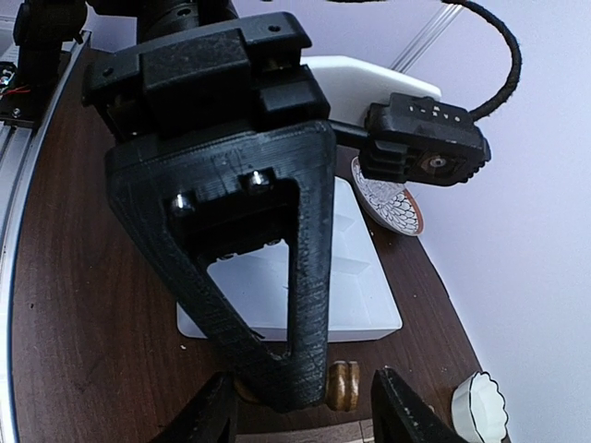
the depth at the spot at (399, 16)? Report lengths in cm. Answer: Around 64.3 cm.
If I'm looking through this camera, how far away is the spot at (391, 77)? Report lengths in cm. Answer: It's 11.1 cm away.
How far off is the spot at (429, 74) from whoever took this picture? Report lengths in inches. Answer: About 27.9 in from the camera.
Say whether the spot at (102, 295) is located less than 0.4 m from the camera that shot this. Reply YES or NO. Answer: YES
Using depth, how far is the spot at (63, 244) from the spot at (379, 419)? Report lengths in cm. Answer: About 29.3 cm.
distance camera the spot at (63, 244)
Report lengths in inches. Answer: Maybe 9.3 in.
